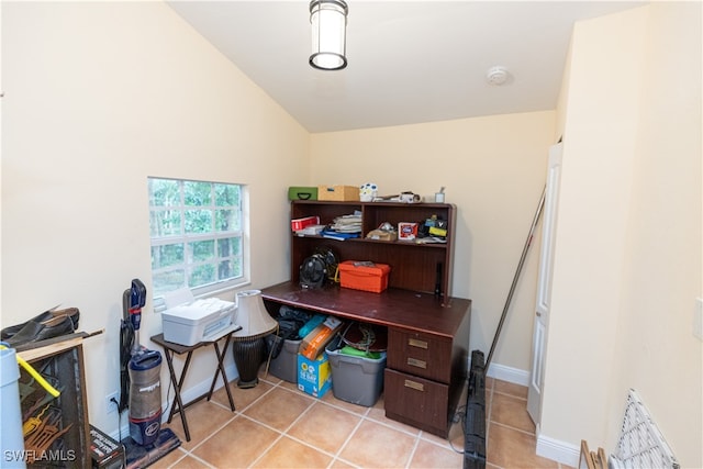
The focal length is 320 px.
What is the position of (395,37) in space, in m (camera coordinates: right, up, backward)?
(0.27, 1.18, -1.91)

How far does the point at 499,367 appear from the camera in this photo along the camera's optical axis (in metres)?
2.76

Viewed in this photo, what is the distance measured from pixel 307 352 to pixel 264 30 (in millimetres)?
2227

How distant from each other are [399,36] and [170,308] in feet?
7.20

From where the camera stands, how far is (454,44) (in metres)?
1.90

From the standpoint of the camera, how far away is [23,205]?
1.46 meters

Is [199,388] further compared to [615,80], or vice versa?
[199,388]

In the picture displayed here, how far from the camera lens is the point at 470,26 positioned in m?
1.76

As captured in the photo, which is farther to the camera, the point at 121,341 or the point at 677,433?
the point at 121,341

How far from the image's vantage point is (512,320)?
2.67m

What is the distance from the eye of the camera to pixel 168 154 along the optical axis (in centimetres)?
204

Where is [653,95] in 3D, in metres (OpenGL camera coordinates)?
(1.33, 0.61, -1.40)

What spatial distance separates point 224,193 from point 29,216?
4.03ft

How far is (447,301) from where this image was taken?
2.54 m

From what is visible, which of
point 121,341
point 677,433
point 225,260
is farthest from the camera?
point 225,260

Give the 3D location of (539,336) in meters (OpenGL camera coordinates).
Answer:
(1.29, -0.70, -2.17)

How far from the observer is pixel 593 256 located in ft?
5.49

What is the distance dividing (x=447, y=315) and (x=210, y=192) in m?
2.01

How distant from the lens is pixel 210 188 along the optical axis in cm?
246

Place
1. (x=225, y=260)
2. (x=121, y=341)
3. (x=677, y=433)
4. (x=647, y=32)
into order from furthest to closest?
(x=225, y=260), (x=121, y=341), (x=647, y=32), (x=677, y=433)

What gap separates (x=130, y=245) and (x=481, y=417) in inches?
92.4

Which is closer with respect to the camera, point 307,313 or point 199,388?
point 199,388

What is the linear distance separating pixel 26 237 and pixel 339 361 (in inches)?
75.8
